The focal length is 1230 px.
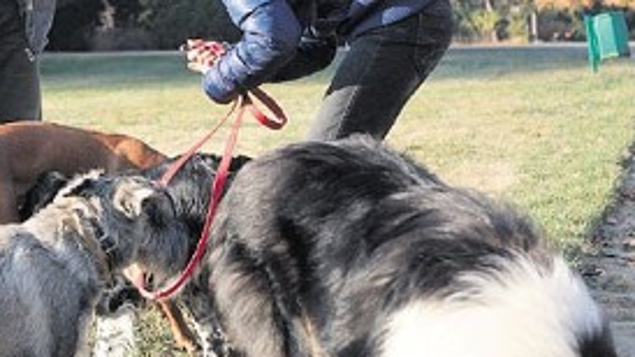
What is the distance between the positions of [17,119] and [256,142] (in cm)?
736

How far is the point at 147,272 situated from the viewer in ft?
15.6

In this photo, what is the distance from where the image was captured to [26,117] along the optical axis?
627cm

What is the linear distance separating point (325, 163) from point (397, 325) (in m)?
0.80

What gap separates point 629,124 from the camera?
14826 millimetres

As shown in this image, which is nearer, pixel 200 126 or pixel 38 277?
pixel 38 277

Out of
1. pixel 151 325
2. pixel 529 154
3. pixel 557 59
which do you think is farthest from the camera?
pixel 557 59

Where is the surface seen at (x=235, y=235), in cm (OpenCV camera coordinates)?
(-28, 19, 415)

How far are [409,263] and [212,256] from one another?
38.0 inches

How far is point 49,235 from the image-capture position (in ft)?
14.3

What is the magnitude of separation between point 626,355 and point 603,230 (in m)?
2.94

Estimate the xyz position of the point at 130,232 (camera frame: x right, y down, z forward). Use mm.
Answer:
(-695, 204, 4566)

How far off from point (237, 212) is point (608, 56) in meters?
25.3

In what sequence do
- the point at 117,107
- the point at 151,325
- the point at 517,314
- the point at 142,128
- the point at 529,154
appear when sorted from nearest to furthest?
the point at 517,314 < the point at 151,325 < the point at 529,154 < the point at 142,128 < the point at 117,107

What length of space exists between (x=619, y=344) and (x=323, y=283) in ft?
8.31

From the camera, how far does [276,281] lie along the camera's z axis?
400 centimetres

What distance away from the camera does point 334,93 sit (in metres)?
5.00

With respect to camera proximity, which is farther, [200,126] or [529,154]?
[200,126]

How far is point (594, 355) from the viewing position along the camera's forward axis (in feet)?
10.4

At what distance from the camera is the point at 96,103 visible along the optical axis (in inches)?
797

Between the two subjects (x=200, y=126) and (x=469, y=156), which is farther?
(x=200, y=126)

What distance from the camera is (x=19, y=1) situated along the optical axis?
5784mm

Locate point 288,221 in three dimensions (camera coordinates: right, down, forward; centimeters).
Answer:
(-10, 14, 400)
